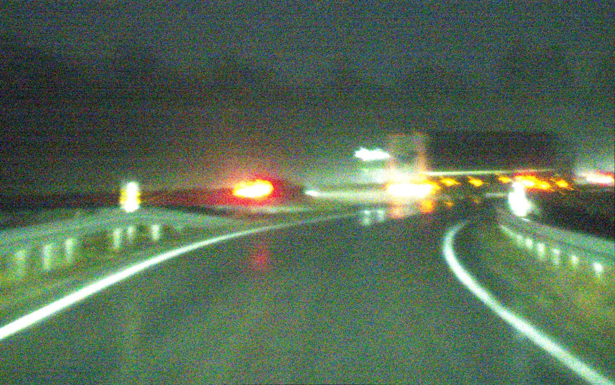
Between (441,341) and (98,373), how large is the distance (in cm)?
346

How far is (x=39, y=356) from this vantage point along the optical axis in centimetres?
908

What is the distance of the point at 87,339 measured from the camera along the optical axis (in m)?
9.82

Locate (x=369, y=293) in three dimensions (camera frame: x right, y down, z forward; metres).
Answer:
(0.81, 1.32, 13.85)

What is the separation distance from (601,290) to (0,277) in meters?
8.18

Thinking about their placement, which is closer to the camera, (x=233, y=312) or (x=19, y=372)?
(x=19, y=372)

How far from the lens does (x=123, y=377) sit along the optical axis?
8003mm

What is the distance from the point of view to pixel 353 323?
1116 centimetres

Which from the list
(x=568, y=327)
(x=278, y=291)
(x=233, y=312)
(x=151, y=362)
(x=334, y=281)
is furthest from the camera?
(x=334, y=281)

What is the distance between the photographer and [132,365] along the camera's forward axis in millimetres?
8551

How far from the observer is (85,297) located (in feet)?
43.0

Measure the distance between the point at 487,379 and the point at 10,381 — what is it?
138 inches

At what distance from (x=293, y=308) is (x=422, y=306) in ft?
4.77

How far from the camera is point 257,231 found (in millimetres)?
27161

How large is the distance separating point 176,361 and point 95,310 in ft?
10.5

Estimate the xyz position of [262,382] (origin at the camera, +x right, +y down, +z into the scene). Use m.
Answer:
(-0.32, 1.41, 8.06)

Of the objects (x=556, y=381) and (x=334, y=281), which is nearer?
(x=556, y=381)

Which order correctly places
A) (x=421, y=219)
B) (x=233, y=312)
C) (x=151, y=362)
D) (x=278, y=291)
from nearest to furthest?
1. (x=151, y=362)
2. (x=233, y=312)
3. (x=278, y=291)
4. (x=421, y=219)

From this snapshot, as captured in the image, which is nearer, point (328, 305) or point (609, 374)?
point (609, 374)

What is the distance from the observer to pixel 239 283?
47.0 ft

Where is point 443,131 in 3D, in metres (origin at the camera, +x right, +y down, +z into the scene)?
(7.93, -3.27, 62.90)

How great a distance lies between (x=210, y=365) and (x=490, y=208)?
12394 millimetres

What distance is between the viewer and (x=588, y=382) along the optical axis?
28.4 feet
